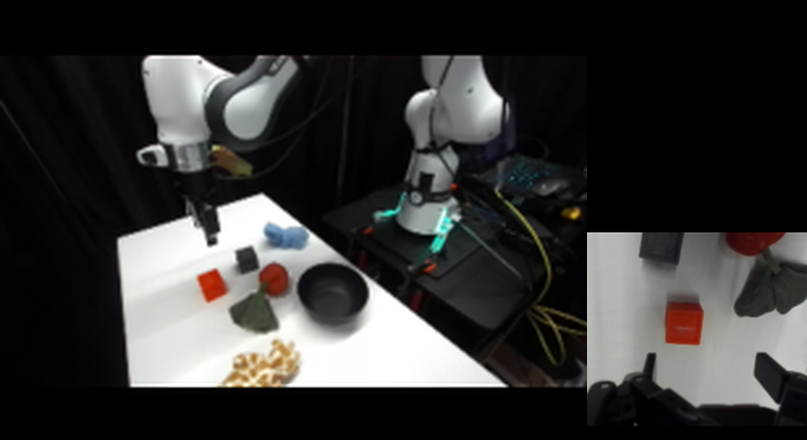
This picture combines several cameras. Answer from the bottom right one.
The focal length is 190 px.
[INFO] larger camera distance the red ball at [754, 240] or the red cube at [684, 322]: red cube
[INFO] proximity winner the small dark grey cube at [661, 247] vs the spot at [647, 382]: spot at [647, 382]
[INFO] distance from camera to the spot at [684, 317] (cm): 27.8
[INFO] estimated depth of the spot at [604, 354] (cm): 34.0
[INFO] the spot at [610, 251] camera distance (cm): 28.1
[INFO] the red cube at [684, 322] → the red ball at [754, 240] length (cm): 13.8
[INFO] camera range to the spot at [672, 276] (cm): 30.4
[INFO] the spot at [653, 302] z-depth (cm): 31.5
